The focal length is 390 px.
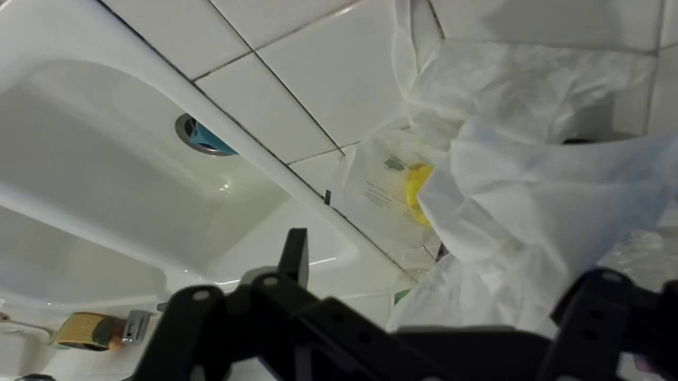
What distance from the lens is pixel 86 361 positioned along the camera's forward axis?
993 millimetres

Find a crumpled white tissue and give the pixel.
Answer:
(521, 206)

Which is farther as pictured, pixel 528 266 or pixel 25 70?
pixel 25 70

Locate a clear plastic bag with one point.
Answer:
[371, 193]

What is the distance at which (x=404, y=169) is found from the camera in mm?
346

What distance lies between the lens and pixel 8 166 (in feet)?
1.658

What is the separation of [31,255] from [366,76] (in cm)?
89.2

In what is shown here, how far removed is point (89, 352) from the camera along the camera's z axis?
3.281 ft

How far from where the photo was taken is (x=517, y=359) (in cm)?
8.6

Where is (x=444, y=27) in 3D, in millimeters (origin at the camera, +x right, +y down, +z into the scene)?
(61, -98, 230)

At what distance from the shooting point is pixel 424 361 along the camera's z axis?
0.075m

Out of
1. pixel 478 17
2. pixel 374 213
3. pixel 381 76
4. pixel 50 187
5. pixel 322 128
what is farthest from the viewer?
pixel 50 187

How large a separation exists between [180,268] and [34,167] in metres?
0.280

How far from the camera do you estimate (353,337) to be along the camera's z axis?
0.279 feet

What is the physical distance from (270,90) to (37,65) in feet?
0.548

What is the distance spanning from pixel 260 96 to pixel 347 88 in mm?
66

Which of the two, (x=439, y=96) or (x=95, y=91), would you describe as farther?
(x=95, y=91)

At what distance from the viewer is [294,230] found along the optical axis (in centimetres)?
15.0

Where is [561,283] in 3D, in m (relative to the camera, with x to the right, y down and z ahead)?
(0.073, 0.030, 0.128)
